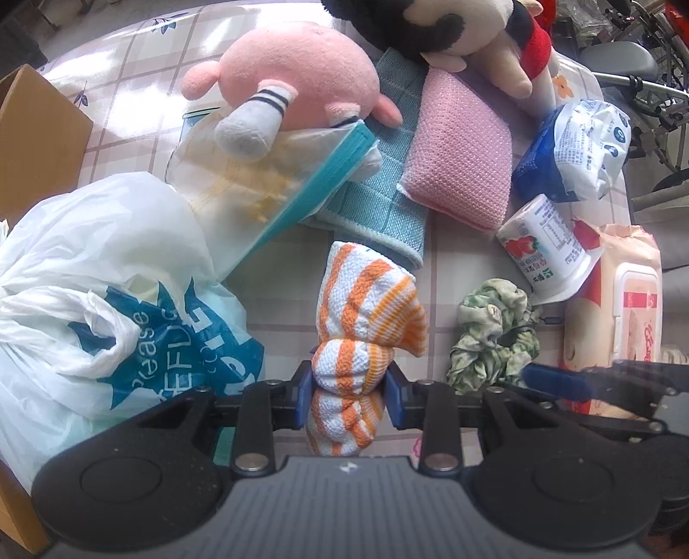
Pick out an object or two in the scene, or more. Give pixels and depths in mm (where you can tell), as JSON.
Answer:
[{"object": "orange-and-white striped cloth", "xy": [366, 301], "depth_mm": 132}, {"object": "pink plush", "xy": [298, 73], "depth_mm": 140}, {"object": "cardboard box", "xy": [34, 142]}, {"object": "scrunchie", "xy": [494, 335], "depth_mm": 208}, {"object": "checked tablecloth", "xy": [276, 266], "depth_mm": 218}]

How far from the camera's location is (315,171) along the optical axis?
0.510ft

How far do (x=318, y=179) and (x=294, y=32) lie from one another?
91 mm

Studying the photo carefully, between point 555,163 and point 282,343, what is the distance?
236 millimetres

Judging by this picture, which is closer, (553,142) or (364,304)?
(364,304)

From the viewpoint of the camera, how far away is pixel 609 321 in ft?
0.659

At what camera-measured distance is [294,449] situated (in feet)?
0.701

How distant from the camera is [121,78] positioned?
8.02 inches

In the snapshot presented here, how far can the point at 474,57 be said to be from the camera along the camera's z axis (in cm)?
19.3

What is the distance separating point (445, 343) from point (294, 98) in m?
0.192

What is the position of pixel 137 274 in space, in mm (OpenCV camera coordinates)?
(-81, -7, 106)

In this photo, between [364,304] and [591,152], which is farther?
[591,152]

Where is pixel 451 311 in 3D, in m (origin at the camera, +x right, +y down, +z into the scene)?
(0.078, 0.014, 0.233)

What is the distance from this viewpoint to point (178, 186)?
16.5 centimetres

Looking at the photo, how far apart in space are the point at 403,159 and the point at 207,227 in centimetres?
13.3

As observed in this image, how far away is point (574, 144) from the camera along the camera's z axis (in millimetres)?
167

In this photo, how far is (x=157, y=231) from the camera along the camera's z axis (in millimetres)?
117
